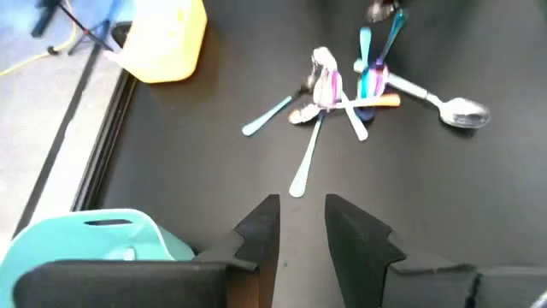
Operator: Looking at this photo, what's the depth of the spot at column 2, row 186?
Robot: 161.3 centimetres
Operator: What's the distance to the spot at column 508, row 25 from the camera position?
Robot: 43.1 centimetres
Operator: How far is the spot at column 6, row 236 from me, looking through this camera?
Robot: 145.5 centimetres
Operator: Based on this photo, what's the distance between the spot at column 506, row 76 and the spot at column 450, row 112?
Robot: 10.9 centimetres
Operator: So how far away from us is the spot at column 439, row 97 in this picture?
Robot: 40.2 centimetres
Operator: Ranking the spot at column 450, row 112 and the spot at column 164, row 13 by distance from the camera, which comes out farther?
Robot: The spot at column 164, row 13
Operator: Can you estimate how far the spot at column 2, row 186 is from the spot at column 439, row 97?
Robot: 222.2 centimetres
Operator: From this vantage point, how far off is the spot at column 506, row 76?
Robot: 39.6 centimetres
